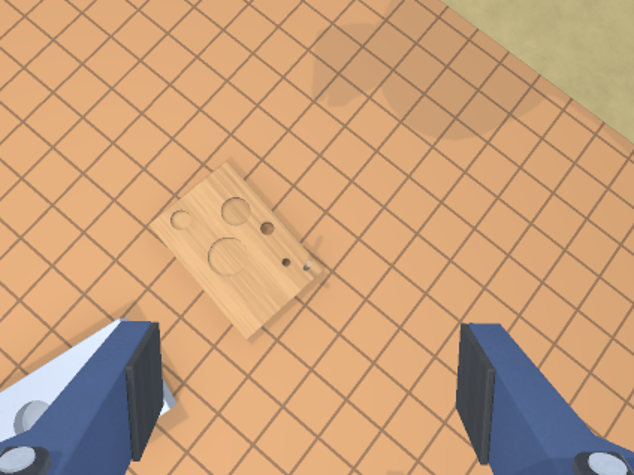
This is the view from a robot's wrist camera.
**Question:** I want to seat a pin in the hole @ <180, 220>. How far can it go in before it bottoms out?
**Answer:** 0.4 cm

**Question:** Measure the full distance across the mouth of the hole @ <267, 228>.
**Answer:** 1.0 cm

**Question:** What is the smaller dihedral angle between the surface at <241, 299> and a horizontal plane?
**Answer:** 0 degrees

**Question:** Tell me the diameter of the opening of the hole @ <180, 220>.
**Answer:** 1.5 cm

